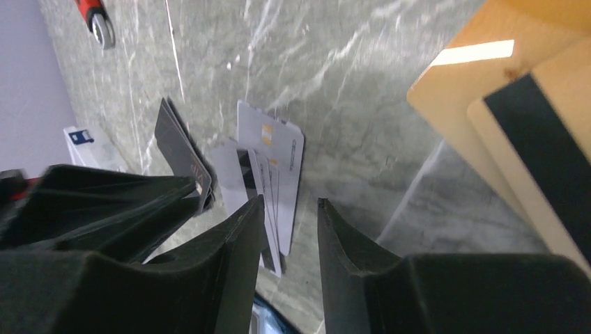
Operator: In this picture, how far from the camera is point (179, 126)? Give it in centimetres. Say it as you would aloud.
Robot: Twenty-five centimetres.
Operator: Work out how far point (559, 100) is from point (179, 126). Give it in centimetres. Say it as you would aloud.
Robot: Twenty-four centimetres.
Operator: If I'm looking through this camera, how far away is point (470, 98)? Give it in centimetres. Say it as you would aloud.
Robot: Nine centimetres.
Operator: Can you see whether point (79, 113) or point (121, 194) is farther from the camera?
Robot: Point (79, 113).
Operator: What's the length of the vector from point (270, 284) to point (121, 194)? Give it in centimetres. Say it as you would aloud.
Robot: Twelve centimetres.
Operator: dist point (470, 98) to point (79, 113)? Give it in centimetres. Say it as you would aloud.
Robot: Sixty-seven centimetres.
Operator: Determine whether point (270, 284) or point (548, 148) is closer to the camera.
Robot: Point (548, 148).
